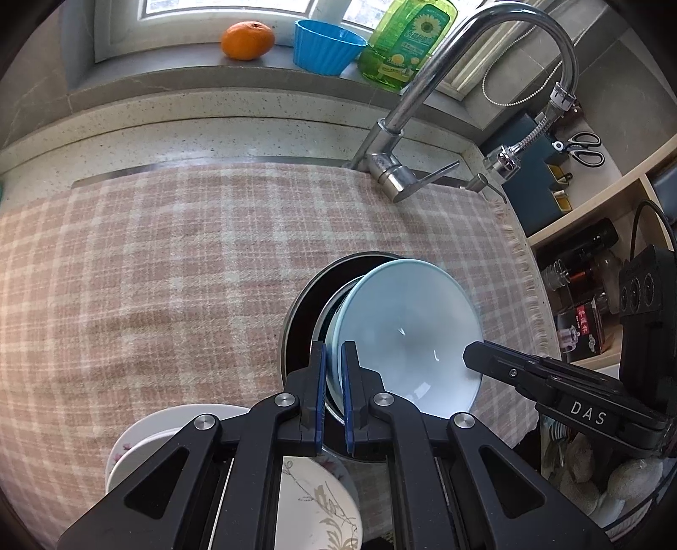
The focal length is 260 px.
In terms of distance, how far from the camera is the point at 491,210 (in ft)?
1.409

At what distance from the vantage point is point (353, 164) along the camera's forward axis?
0.313 metres

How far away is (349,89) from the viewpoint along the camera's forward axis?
1.083 ft

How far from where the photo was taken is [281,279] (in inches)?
8.81

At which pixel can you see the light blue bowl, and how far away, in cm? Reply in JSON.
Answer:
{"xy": [406, 334], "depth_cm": 16.0}

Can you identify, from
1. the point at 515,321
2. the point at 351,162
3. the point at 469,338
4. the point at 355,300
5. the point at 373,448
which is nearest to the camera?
the point at 373,448

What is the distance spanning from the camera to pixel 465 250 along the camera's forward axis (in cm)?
33.9

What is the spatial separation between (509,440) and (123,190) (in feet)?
1.929

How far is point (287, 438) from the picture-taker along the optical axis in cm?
6.6

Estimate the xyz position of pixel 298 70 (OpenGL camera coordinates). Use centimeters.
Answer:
(-5.0, 30.1, -28.1)

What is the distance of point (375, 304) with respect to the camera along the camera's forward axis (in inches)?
5.76

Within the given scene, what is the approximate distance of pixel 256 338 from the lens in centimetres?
19.7

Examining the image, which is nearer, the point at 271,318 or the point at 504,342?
the point at 271,318

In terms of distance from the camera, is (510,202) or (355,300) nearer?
(355,300)

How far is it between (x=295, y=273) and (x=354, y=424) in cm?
17.3

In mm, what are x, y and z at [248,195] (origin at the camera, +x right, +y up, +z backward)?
(-87, 87, -244)

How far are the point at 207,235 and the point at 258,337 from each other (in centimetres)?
10.2

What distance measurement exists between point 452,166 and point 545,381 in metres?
0.265
